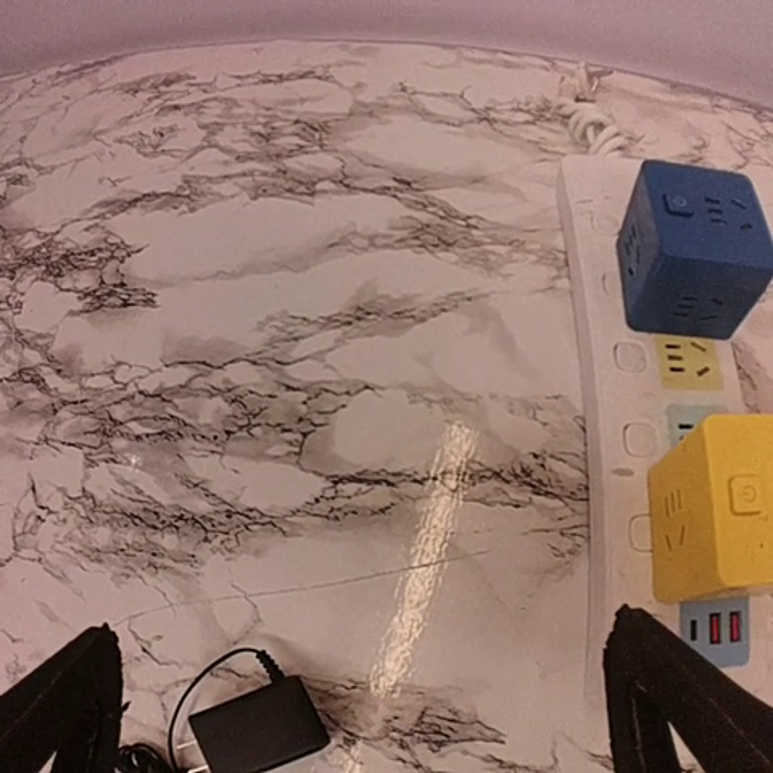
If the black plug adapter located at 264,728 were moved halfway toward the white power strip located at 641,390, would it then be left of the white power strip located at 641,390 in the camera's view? yes
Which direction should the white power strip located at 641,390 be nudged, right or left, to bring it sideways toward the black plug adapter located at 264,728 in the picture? left
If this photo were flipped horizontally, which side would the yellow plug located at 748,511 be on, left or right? left
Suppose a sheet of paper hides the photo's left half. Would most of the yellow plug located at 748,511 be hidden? no
